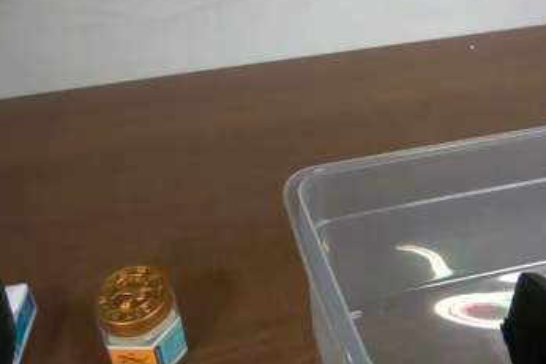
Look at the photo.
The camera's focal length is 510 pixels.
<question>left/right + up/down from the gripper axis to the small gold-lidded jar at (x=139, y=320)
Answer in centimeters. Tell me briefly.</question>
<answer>You'd move 6.0cm to the left and 12.1cm down.</answer>
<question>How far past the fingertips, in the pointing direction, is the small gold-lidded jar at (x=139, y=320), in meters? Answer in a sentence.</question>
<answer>The approach depth from the fingertips to the small gold-lidded jar at (x=139, y=320) is about 0.107m.</answer>
